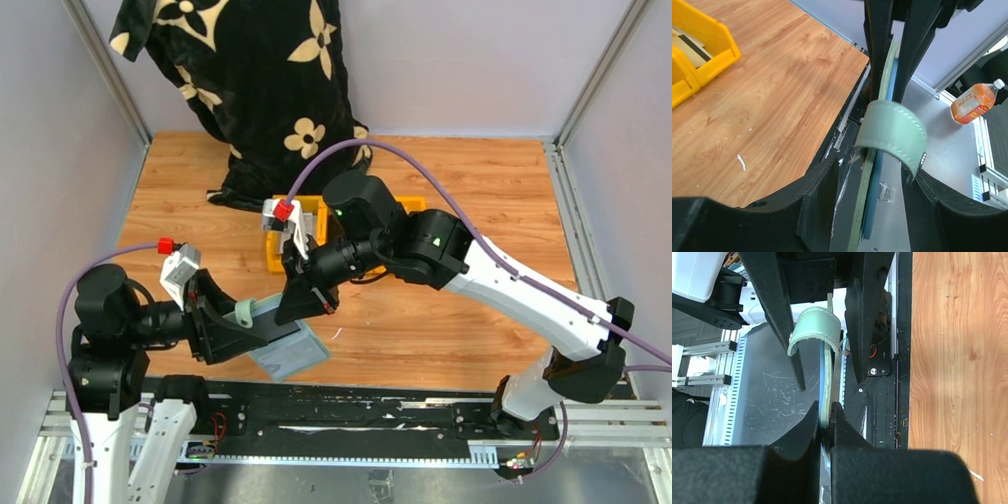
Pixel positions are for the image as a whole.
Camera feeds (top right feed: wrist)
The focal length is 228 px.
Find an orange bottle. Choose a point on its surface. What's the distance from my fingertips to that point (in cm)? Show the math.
Where the fingertips would meet: at (867, 156), depth ≈ 14.9 cm
Orange bottle: at (971, 103), depth ≈ 81.1 cm
Ahead = object depth - fingertip depth = 81.1 - 14.9 = 66.2 cm
Right of the fingertips ≈ 37.2 cm
Down from the fingertips ≈ -10.7 cm
Distance = √(ahead² + right² + down²) = √(66.2² + 37.2² + (-10.7)²) = 76.7 cm
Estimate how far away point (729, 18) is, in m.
0.575
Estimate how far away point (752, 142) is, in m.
0.439
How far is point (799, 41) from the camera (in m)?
0.667
